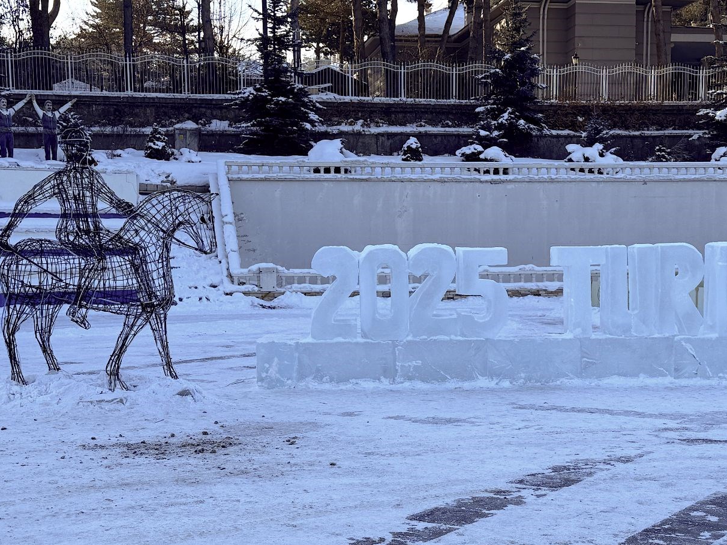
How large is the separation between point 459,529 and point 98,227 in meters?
5.27

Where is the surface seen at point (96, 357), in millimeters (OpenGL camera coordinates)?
(-3691, -1180, -13319)

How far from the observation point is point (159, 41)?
60396 millimetres

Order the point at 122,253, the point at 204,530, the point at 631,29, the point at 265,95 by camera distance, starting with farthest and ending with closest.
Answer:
the point at 631,29
the point at 265,95
the point at 122,253
the point at 204,530

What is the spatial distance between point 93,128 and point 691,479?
3067 centimetres

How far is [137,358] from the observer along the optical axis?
1302 centimetres

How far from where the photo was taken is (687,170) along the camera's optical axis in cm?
2956

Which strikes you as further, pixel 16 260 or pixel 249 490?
pixel 16 260

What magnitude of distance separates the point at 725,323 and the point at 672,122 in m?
28.3

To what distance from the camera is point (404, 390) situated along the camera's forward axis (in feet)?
34.2

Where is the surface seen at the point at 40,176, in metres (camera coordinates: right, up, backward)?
(-8.77, 2.61, -26.19)

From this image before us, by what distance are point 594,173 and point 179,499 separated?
2495cm

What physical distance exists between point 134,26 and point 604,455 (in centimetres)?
5682

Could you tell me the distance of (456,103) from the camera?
120 ft

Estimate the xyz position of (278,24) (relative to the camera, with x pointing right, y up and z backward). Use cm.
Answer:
(-313, 916, -3530)

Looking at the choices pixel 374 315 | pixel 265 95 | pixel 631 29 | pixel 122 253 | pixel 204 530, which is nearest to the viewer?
pixel 204 530

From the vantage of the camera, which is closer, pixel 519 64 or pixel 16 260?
pixel 16 260

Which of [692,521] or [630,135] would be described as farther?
[630,135]

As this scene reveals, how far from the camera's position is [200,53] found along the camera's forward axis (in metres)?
51.2

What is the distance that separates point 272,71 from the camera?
33.5 m

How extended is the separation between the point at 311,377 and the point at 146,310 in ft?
7.17

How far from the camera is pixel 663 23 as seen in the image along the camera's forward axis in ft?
150

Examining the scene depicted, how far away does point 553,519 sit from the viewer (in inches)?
223
